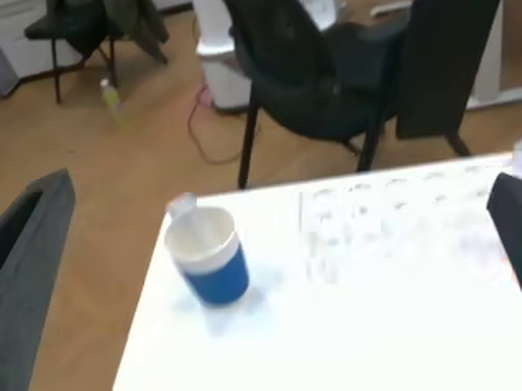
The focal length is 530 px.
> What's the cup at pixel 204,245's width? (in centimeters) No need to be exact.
about 6 cm
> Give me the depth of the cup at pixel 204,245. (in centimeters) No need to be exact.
about 54 cm
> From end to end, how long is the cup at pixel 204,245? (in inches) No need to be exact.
about 4 in
